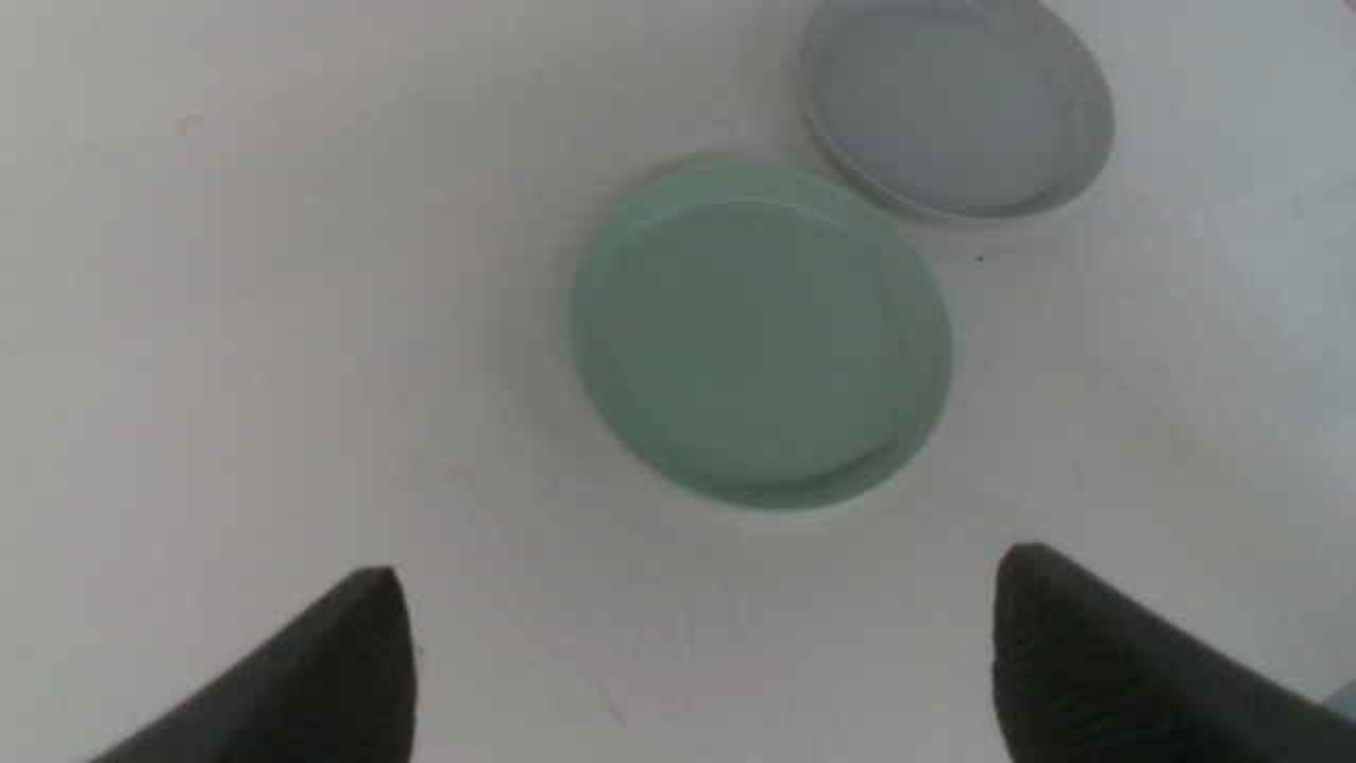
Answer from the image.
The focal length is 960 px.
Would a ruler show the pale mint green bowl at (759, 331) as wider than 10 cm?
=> yes
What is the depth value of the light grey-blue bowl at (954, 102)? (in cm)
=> 58.5 cm
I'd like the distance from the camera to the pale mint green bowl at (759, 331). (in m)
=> 0.464 m
